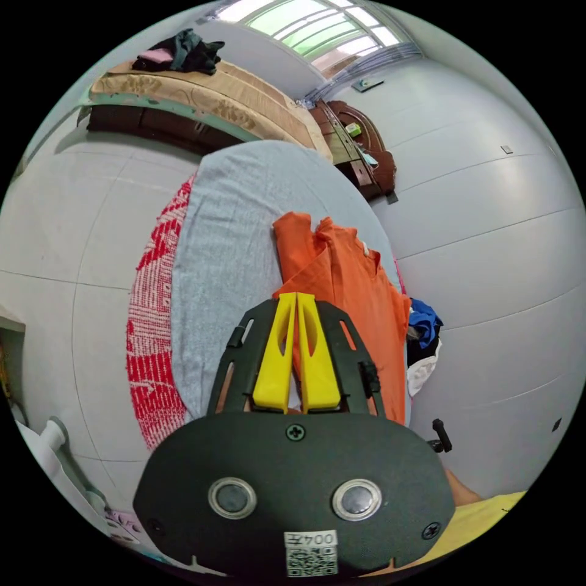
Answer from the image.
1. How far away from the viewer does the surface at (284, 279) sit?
Somewhere near 30.0 cm.
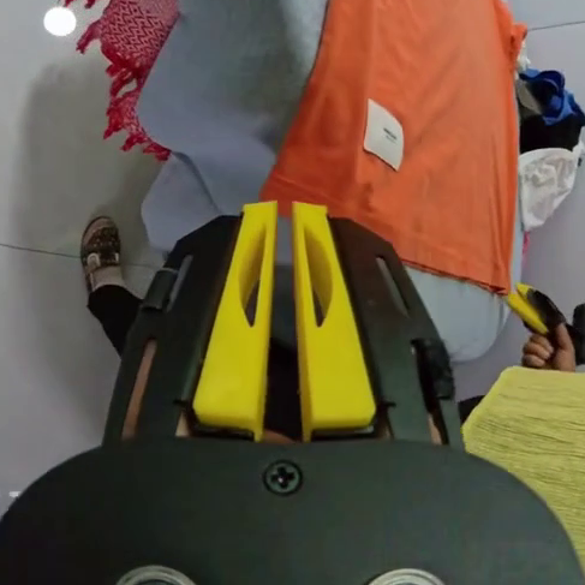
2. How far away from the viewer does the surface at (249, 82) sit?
Somewhere near 25.2 cm.
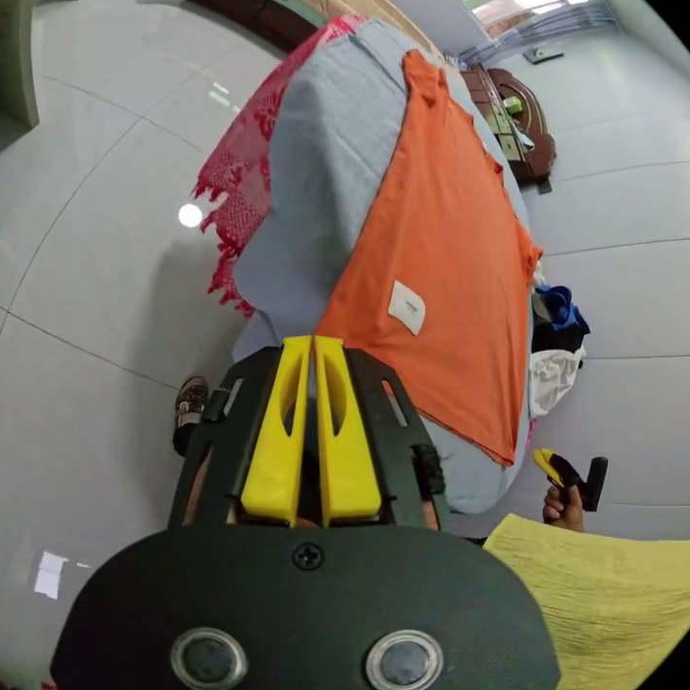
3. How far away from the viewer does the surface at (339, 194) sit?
Somewhere near 28.8 cm.
